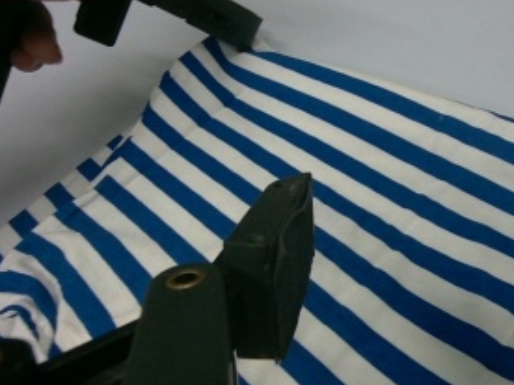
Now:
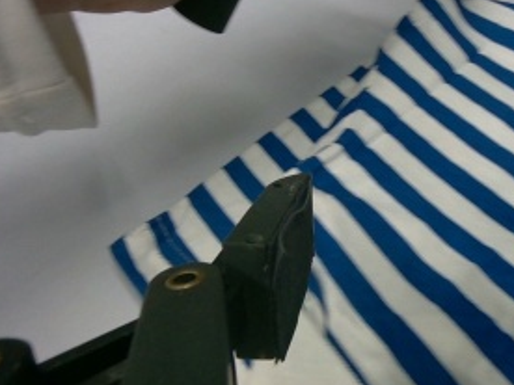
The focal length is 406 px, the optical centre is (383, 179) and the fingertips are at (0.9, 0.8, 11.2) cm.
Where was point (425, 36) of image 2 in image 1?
[184, 88]
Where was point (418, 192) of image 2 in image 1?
[161, 222]
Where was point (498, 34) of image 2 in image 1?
[253, 81]
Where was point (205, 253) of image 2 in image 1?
out of view
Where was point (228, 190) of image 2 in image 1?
[9, 242]
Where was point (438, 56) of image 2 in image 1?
[196, 105]
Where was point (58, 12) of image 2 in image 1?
out of view
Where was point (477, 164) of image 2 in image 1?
[213, 190]
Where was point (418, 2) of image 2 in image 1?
[178, 60]
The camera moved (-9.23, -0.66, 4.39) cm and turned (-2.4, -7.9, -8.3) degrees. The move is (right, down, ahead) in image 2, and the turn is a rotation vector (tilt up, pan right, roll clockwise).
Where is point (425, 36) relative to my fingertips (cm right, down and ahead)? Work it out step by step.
Match in image 1: (184, 88)
Lens distortion: small
With the camera's turn undone = (184, 88) rotated by (2.4, 7.9, 8.3) degrees = (263, 53)
Parallax in x = 263 − 425 = -162 px
Pixels from centre = 263 − 383 = -120 px
Depth = (focal length × move right − pixels from centre × move ahead) ÷ parallax = (406 × (-9.23) − (-120) × 4.39) ÷ (-162) = (-3747.38 − (-526.8)) ÷ (-162) = -3220.58 ÷ (-162) = 19.9 cm
Right of the camera = (x − centre x) × depth ÷ focal length = (425 − 383) × 19.9 ÷ 406 = 2.1 cm
Down from the camera = (y − centre y) × depth ÷ focal length = (36 − 179) × 19.9 ÷ 406 = -7.0 cm
From the fingertips = (right, down, depth) − fingertips = (2.1, -7.0, 19.9) − (0.9, 0.8, 11.2) = (1.2, -7.8, 8.7) cm
Would closing now pinch that exact spot? no
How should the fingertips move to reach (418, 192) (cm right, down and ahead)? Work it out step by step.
Match in image 1: (161, 222)
Lens distortion: small
With the camera's turn undone = (161, 222) rotated by (2.4, 7.9, 8.3) degrees = (227, 176)
Parallax in x = 227 − 418 = -191 px
Pixels from centre = 227 − 383 = -156 px
Depth = (focal length × move right − pixels from centre × move ahead) ÷ parallax = (406 × (-9.23) − (-156) × 4.39) ÷ (-191) = (-3747.38 − (-684.84)) ÷ (-191) = -3062.54 ÷ (-191) = 16.0 cm
Right of the camera = (x − centre x) × depth ÷ focal length = (418 − 383) × 16.0 ÷ 406 = 1.4 cm
Down from the camera = (y − centre y) × depth ÷ focal length = (192 − 179) × 16.0 ÷ 406 = 0.5 cm
From the fingertips = (right, down, depth) − fingertips = (1.4, 0.5, 16.0) − (0.9, 0.8, 11.2) = (0.5, -0.3, 4.8) cm
Would closing now pinch that exact spot? no
